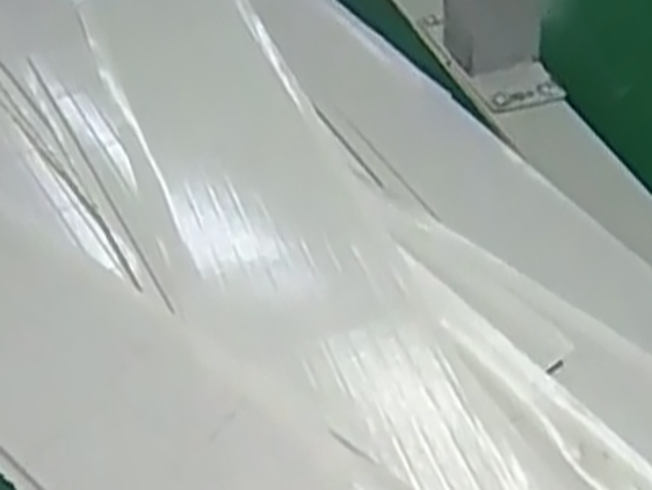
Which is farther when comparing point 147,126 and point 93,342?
point 147,126

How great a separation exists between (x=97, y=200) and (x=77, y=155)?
0.031 meters

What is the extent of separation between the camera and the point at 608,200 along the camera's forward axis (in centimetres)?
60.3

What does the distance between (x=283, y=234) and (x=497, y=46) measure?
0.180m

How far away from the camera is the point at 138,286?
449 millimetres

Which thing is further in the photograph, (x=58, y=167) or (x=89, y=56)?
(x=89, y=56)

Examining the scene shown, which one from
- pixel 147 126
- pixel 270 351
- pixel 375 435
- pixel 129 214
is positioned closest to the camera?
pixel 375 435

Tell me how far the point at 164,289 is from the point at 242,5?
8.14 inches

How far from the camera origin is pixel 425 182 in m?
0.623

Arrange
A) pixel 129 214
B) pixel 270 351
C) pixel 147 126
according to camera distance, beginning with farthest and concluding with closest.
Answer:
pixel 147 126 > pixel 129 214 > pixel 270 351

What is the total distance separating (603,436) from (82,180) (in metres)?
0.250

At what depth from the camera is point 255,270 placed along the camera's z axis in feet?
1.456

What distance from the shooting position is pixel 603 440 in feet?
1.216

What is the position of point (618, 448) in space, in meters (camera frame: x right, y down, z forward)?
(0.092, 0.064, 0.371)

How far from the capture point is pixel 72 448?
40.8cm

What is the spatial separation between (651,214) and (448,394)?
27.1 centimetres

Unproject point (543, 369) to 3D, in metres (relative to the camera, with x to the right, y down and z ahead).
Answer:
(0.073, 0.042, 0.397)

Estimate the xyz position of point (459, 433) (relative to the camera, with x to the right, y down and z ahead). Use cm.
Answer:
(4.2, 5.9, 37.1)

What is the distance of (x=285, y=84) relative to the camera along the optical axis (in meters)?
0.537

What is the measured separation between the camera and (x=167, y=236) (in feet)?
1.505

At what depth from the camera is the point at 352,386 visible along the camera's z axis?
0.388 meters

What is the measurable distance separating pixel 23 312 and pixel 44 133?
11.3 centimetres

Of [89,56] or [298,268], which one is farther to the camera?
[89,56]
